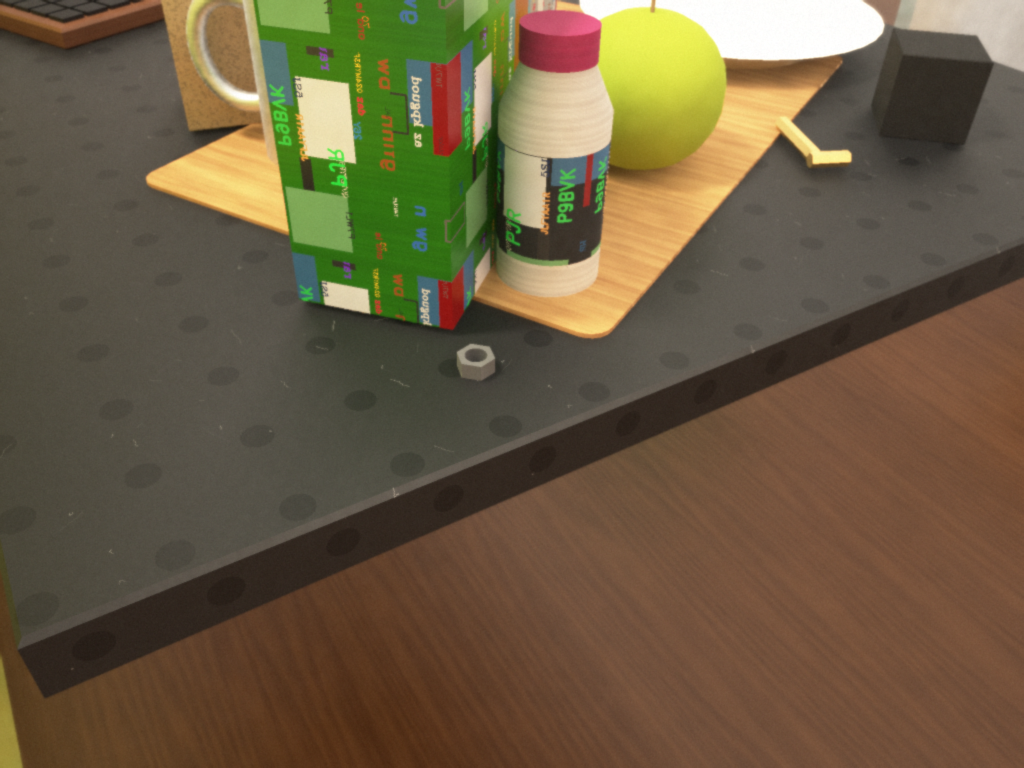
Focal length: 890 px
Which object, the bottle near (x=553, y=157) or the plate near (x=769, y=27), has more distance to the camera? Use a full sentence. As for the bottle near (x=553, y=157) and the plate near (x=769, y=27), the farther away is the plate.
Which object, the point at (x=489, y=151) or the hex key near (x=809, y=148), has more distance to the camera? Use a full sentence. As for the point at (x=489, y=151) and the hex key near (x=809, y=148), the farther away is the hex key near (x=809, y=148).
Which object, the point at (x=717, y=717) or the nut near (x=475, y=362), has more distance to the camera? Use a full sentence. As for the point at (x=717, y=717) and the nut near (x=475, y=362), the farther away is the point at (x=717, y=717).
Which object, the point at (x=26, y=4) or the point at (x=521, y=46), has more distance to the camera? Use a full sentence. As for the point at (x=26, y=4) and the point at (x=521, y=46), the farther away is the point at (x=26, y=4).
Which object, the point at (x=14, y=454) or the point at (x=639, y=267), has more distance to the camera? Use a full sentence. As for the point at (x=14, y=454) and the point at (x=639, y=267), the farther away is the point at (x=639, y=267).
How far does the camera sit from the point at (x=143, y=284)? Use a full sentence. The point at (x=143, y=284) appears at a camera distance of 37.4 centimeters.
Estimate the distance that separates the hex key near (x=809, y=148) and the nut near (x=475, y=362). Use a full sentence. The segment joining the hex key near (x=809, y=148) and the nut near (x=475, y=362) has a length of 25.7 centimeters.
